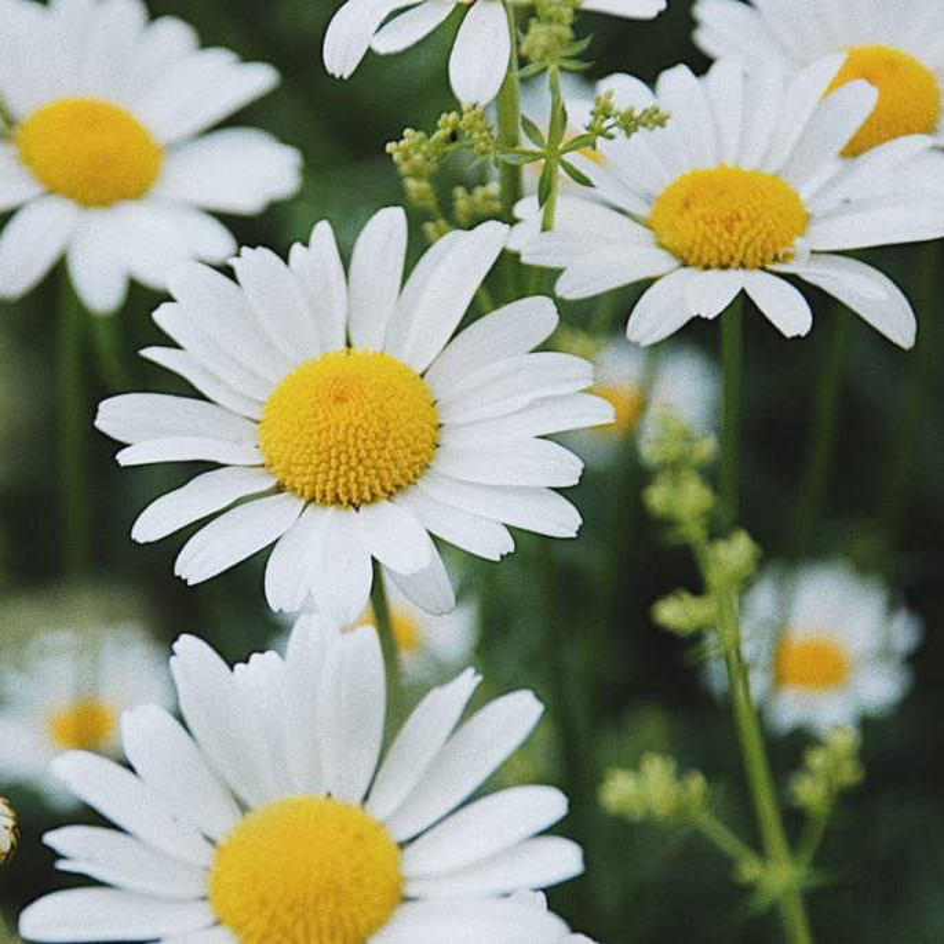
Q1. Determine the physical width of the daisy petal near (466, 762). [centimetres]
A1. about 0.5 cm

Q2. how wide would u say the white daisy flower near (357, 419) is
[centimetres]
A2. about 4.8 cm

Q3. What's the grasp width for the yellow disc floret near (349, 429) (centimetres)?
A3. about 1.7 cm

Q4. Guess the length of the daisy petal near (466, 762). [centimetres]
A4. about 1.8 cm

